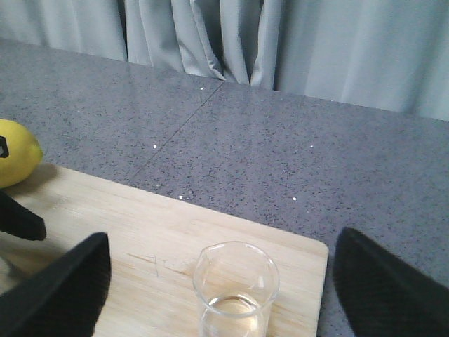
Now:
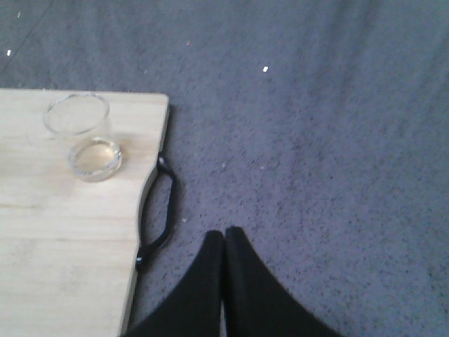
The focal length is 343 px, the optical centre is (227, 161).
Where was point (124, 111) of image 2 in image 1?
[272, 254]
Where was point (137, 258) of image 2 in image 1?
out of view
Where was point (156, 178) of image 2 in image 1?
out of view
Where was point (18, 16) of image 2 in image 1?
[170, 111]
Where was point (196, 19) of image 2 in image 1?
[353, 145]
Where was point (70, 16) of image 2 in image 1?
[219, 119]
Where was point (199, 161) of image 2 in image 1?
out of view
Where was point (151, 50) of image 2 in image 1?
[300, 172]
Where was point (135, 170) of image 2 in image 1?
out of view
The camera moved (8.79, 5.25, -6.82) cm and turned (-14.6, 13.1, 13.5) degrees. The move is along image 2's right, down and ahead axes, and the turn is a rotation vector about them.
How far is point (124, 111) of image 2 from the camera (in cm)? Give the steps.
Same point in image 1: (272, 254)
Lens distortion: small
Corrected for the turn = (272, 254) rotated by (14.6, -13.1, -13.5) degrees = (203, 161)
Disparity in x = 203 − 124 = 79 px
Pixels from centre = 203 − 227 = -24 px
Depth = (focal length × move right − pixels from centre × move ahead) / disparity = (343 × 8.79 − (-24) × (-6.82)) / 79 = (3014.97 − 163.68) / 79 = 2851.29 / 79 = 36.1 cm
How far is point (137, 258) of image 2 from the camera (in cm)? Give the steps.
Same point in image 1: out of view, so can't triangulate
Depth by eye ≈ 26.1 cm
